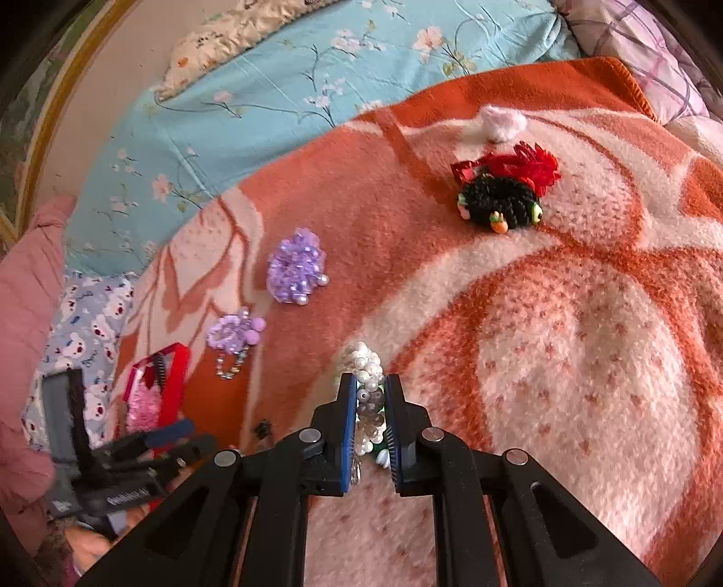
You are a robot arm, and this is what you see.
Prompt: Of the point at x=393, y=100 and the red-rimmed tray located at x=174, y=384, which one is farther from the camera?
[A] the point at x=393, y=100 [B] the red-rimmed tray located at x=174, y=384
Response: A

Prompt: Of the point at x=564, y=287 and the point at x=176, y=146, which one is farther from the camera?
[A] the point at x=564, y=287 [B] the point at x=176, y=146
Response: B

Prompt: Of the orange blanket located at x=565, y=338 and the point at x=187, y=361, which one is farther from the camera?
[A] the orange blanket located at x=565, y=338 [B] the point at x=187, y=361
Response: B

